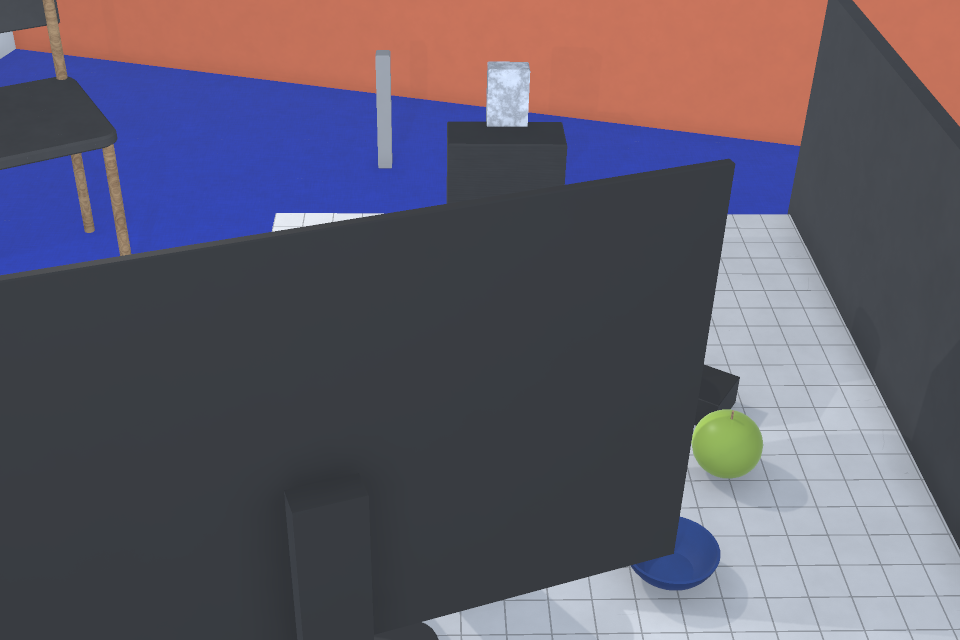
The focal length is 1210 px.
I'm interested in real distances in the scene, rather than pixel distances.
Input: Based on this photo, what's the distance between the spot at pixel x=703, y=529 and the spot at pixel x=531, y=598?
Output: 18.5cm
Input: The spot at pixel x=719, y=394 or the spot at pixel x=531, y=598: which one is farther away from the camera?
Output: The spot at pixel x=719, y=394
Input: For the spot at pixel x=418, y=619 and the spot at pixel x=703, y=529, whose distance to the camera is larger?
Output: The spot at pixel x=703, y=529
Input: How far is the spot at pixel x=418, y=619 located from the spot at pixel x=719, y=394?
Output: 51.6cm
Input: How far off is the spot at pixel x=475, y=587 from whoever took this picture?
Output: 98.7cm
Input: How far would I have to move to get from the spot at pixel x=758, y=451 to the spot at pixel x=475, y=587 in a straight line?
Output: 41.5cm
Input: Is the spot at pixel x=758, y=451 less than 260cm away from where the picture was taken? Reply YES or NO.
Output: YES
